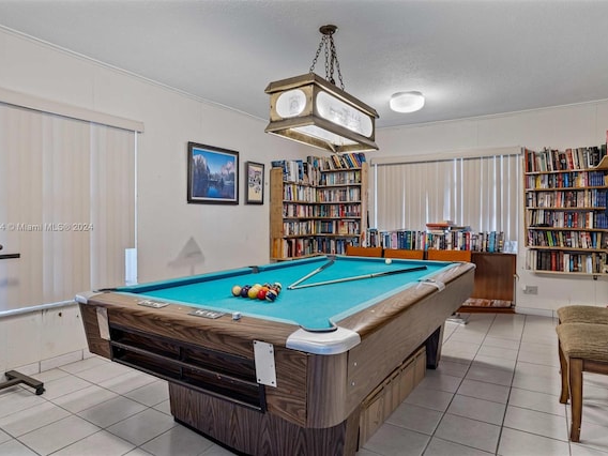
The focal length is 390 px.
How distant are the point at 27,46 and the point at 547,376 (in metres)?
4.55

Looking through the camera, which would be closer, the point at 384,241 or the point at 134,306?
the point at 134,306

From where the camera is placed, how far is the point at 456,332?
13.4 ft

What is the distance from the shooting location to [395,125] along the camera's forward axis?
5.56 meters

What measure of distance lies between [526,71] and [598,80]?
2.88 ft

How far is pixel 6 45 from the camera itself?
2.73m

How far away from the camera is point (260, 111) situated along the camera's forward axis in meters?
4.83

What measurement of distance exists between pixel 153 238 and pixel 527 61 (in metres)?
3.69

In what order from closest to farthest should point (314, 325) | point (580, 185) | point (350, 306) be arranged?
1. point (314, 325)
2. point (350, 306)
3. point (580, 185)

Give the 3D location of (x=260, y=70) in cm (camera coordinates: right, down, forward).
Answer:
(-39, -142, 348)

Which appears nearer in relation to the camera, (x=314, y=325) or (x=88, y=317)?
(x=314, y=325)

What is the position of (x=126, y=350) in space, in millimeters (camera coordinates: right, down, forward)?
(-798, 552, 1734)

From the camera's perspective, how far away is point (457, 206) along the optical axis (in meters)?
5.24

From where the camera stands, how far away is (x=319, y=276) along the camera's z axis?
2.69 meters

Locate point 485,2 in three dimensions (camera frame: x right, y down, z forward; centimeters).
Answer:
(111, -138, 239)

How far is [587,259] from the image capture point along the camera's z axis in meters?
4.45

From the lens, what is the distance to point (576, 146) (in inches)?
181

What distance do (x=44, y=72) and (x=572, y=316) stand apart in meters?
4.16

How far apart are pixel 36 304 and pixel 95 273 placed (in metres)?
0.48

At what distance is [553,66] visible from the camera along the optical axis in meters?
3.40

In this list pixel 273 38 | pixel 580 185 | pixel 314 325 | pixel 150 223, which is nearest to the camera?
pixel 314 325

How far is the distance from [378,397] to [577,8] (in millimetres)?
2649

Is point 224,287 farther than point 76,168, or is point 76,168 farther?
point 76,168
